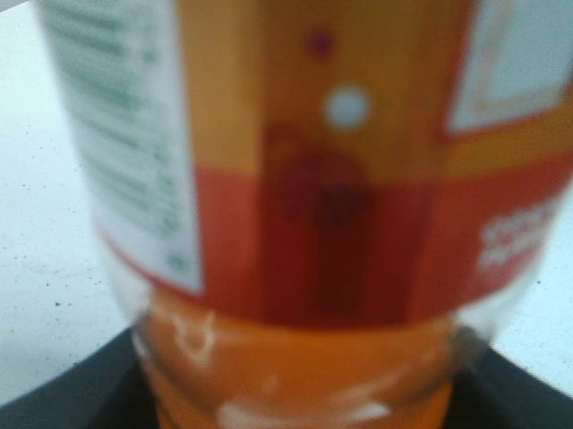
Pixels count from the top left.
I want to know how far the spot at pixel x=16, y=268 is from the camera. ~16.6 cm
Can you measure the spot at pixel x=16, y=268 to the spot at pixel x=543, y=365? ~18.8 cm
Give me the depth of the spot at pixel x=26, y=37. ~28.4 cm
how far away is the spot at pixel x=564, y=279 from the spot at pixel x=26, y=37 ~32.6 cm
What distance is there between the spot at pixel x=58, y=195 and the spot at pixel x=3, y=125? ~7.7 cm
